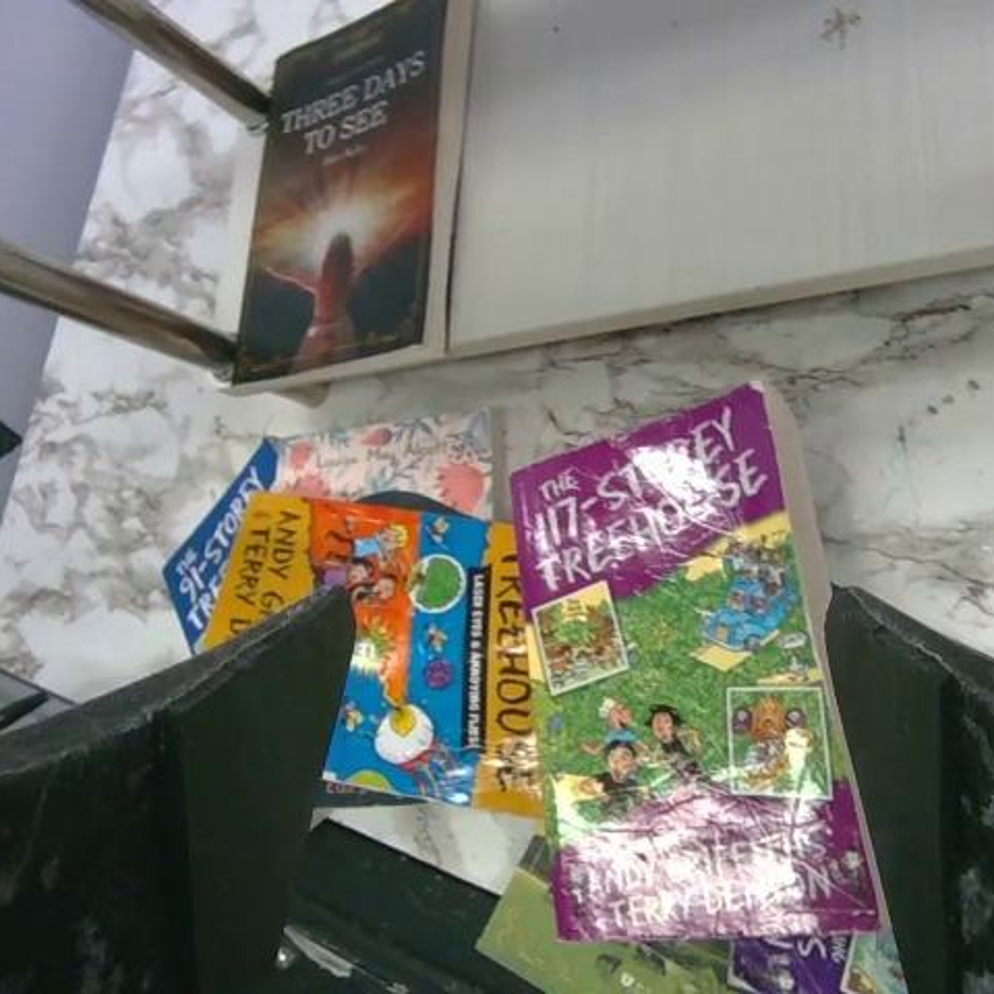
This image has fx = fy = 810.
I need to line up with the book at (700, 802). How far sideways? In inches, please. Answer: 1.5 inches to the right
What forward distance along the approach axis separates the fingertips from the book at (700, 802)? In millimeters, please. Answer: 27 millimeters
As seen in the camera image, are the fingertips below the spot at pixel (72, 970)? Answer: no
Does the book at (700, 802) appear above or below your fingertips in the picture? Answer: below
